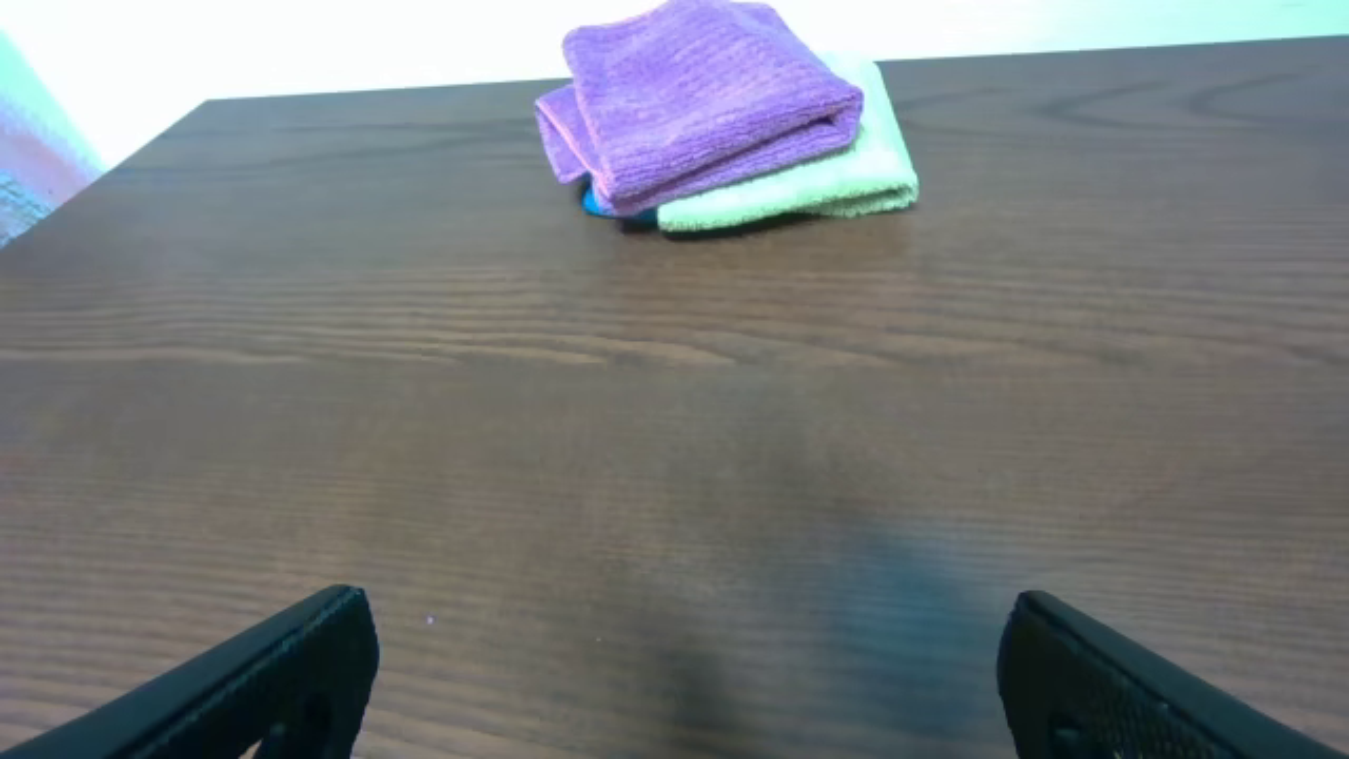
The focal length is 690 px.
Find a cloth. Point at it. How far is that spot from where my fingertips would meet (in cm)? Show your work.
Where the fingertips would meet: pixel (672, 622), depth ~ 9.5 cm
Cloth: pixel (700, 104), depth ~ 36.1 cm
Forward = object depth - fingertip depth = 36.1 - 9.5 = 26.6 cm
Right of the fingertips ~ 1.2 cm
Down from the fingertips ~ -18.0 cm
Straight-line distance = sqrt(forward**2 + right**2 + down**2) = sqrt(26.6**2 + 1.2**2 + (-18.0)**2) = 32.1 cm
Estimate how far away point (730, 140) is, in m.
0.353
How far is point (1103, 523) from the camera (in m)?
0.246
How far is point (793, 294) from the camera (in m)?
0.355
